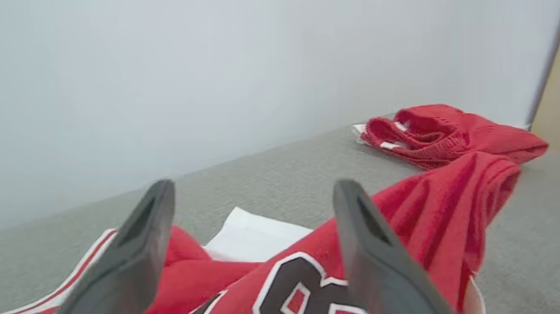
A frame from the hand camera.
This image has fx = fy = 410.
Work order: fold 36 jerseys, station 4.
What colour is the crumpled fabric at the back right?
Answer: The crumpled fabric at the back right is red.
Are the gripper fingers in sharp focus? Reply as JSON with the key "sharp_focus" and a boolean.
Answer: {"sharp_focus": false}
For the spot at pixel (430, 240) and the spot at pixel (471, 43), whose distance to the camera is larger?
Answer: the spot at pixel (471, 43)
Which object has the greater depth, the spot at pixel (397, 39) or the spot at pixel (49, 202)?
Answer: the spot at pixel (397, 39)
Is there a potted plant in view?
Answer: No, there is no potted plant in view.
What is the true 3D distance from the spot at pixel (471, 43) to the garment at (291, 302)? I need it in centimetres.
Answer: about 92.9 centimeters
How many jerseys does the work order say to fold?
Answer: The work order says to fold 36 jerseys.
Is the spot at pixel (262, 213) or the garment at (291, 302) the nearer one?
Answer: the garment at (291, 302)
